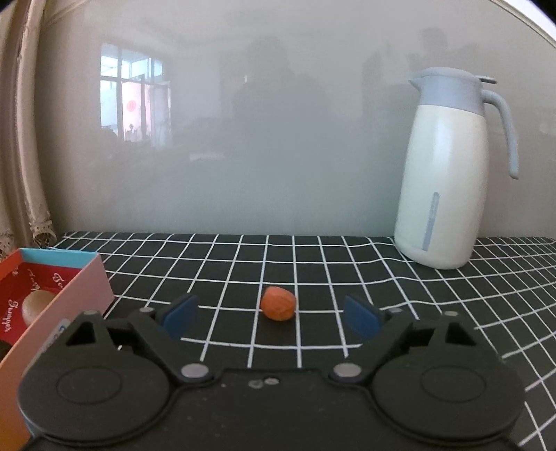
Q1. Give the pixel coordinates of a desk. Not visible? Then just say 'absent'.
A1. (382,278)

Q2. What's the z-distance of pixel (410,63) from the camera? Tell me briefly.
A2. I'd say 30.1 cm.

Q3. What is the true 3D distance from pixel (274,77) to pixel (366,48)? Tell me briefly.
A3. That's roughly 15.6 cm.

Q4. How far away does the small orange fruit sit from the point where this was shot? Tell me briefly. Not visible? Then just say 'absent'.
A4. 22.1 cm, roughly.

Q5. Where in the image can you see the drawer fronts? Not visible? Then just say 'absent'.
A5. absent

